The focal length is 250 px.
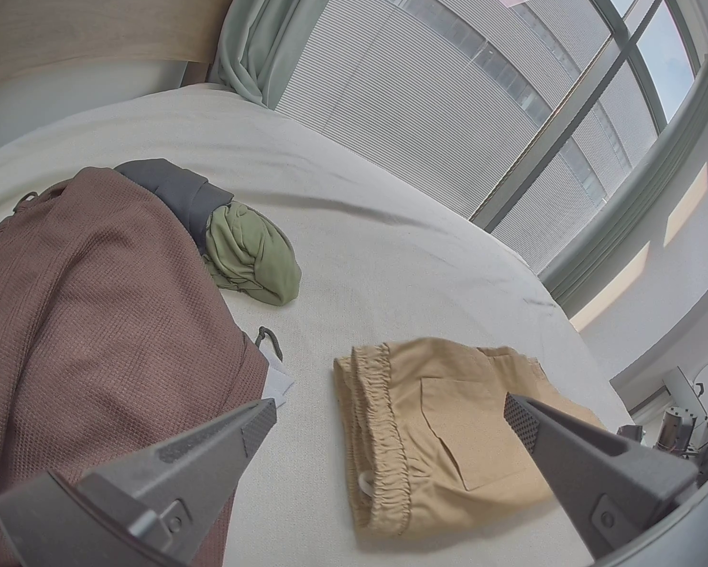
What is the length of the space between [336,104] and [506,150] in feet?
3.18

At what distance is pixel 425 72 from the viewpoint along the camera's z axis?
887mm

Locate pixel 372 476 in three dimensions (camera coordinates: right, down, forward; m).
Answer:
(0.010, 0.136, 0.148)

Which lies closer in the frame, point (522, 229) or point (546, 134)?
point (546, 134)

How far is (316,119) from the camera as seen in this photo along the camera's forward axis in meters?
1.02

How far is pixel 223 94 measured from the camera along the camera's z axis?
691 mm

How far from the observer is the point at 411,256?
0.50m

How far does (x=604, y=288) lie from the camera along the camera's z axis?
4.461 feet

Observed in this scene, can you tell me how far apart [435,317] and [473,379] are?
14.1 centimetres

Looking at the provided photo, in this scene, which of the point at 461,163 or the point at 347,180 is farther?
the point at 461,163

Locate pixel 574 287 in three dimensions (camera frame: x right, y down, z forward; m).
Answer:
(1.755, 0.046, 1.516)

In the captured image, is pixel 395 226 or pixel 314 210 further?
pixel 395 226

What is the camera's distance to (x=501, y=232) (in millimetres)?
1371

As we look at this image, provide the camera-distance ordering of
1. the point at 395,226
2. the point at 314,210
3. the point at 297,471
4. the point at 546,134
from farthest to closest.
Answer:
the point at 546,134, the point at 395,226, the point at 314,210, the point at 297,471

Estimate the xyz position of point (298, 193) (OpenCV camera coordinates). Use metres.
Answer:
(-0.106, -0.169, 0.448)

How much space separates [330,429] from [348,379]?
4.8 centimetres

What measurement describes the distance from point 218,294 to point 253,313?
0.05 metres

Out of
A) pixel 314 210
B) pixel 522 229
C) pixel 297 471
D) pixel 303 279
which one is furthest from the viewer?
pixel 522 229

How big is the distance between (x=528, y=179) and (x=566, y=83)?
65.1 centimetres

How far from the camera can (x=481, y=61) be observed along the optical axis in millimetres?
833

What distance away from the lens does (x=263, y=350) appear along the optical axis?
218 mm

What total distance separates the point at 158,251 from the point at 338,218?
0.33m

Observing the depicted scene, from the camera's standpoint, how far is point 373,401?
18.6 cm
